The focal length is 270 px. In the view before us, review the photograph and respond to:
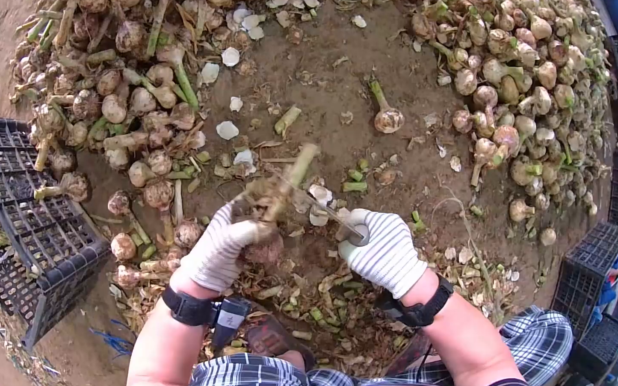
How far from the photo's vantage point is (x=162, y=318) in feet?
0.80

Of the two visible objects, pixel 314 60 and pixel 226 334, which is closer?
pixel 226 334

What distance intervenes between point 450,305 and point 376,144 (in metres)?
0.30

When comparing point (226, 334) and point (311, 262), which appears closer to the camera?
point (226, 334)

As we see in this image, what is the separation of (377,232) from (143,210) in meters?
0.41

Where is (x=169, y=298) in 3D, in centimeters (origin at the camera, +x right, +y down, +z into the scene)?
(-15.6, 12.2, 25.3)

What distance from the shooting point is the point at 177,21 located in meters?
0.30

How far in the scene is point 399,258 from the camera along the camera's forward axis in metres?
0.28

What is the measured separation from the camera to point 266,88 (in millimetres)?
418

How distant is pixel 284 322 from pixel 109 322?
0.44 m

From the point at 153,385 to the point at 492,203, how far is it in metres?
0.72

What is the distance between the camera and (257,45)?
0.40 meters

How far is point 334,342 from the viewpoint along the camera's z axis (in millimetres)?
515

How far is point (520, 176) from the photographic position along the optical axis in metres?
0.48

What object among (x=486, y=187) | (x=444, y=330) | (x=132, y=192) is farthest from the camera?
(x=486, y=187)

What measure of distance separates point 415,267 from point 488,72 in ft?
1.36

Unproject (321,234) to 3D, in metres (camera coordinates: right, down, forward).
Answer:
(0.023, 0.073, 0.466)

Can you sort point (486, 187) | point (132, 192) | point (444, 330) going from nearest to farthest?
point (444, 330), point (132, 192), point (486, 187)

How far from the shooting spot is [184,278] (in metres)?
0.26

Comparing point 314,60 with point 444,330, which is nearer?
point 444,330

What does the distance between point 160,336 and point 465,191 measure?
0.60 metres

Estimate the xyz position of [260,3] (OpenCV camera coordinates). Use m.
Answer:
(-0.079, -0.344, 0.384)

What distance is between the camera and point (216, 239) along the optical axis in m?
0.26
